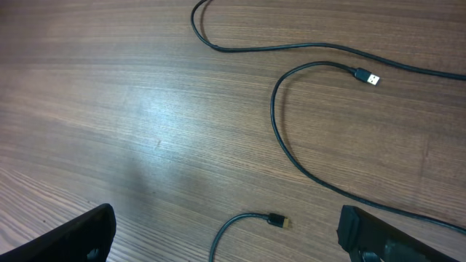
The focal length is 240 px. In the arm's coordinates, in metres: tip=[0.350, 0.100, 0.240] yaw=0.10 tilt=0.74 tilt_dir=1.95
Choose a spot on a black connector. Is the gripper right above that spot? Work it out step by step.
Black connector: pixel (277, 220)
Going straight down, the gripper lands at: (275, 203)
Offset right in the picture ≈ 0.003 m
Offset up in the picture ≈ -0.022 m
Picture right, in the arm's axes = (cos(yaw), sin(yaw)) = (cos(0.10), sin(0.10)) = (0.995, 0.100)
Picture up, in the arm's axes = (-sin(yaw), cos(yaw)) = (-0.100, 0.995)
Move = offset right × picture right + offset up × picture up = 0.003 × (0.995, 0.100) + (-0.022) × (-0.100, 0.995) = (0.005, -0.022) m
New position = tip + move = (0.350, 0.100) + (0.005, -0.022) = (0.355, 0.078) m
Length of the move = √(0.005² + (-0.022)²) = 0.023 m
Lined up (within 0.02 m)? 0.023 ≥ 0.02, so no
